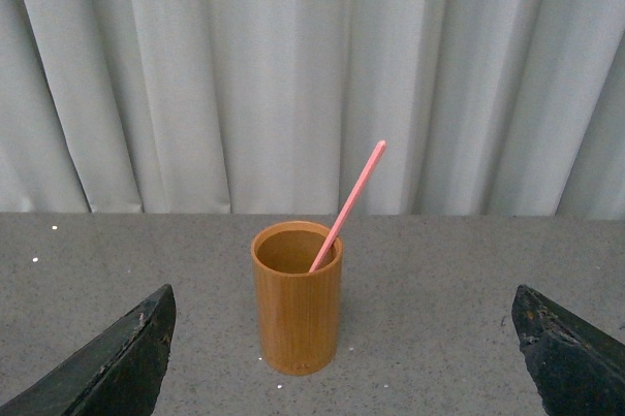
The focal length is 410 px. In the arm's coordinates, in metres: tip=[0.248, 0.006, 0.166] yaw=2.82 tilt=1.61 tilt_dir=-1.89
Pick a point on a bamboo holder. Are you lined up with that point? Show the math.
Bamboo holder: pixel (297, 312)
Going straight down, the gripper lands: below the picture
Offset right in the picture ≈ -0.019 m
Offset up in the picture ≈ 0.193 m
Picture right, in the arm's axes = (cos(yaw), sin(yaw)) = (cos(2.82), sin(2.82)) = (-0.949, 0.316)
Picture up, in the arm's axes = (-sin(yaw), cos(yaw)) = (-0.316, -0.949)
Move = offset right × picture right + offset up × picture up = -0.019 × (-0.949, 0.316) + 0.193 × (-0.316, -0.949) = (-0.043, -0.189) m
Goal = tip + move = (0.248, 0.006) + (-0.043, -0.189) = (0.205, -0.183) m
Length of the move = √((-0.043)² + (-0.189)²) = 0.194 m
Lined up (within 0.02 m)? 0.194 ≥ 0.02, so no
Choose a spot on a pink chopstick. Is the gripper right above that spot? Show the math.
Pink chopstick: pixel (348, 203)
Going straight down, the gripper lands: below the picture
Offset right in the picture ≈ 0.030 m
Offset up in the picture ≈ 0.249 m
Picture right, in the arm's axes = (cos(yaw), sin(yaw)) = (cos(2.82), sin(2.82)) = (-0.949, 0.316)
Picture up, in the arm's axes = (-sin(yaw), cos(yaw)) = (-0.316, -0.949)
Move = offset right × picture right + offset up × picture up = 0.030 × (-0.949, 0.316) + 0.249 × (-0.316, -0.949) = (-0.107, -0.227) m
Goal = tip + move = (0.248, 0.006) + (-0.107, -0.227) = (0.141, -0.221) m
Length of the move = √((-0.107)² + (-0.227)²) = 0.251 m
Lined up (within 0.02 m)? 0.251 ≥ 0.02, so no
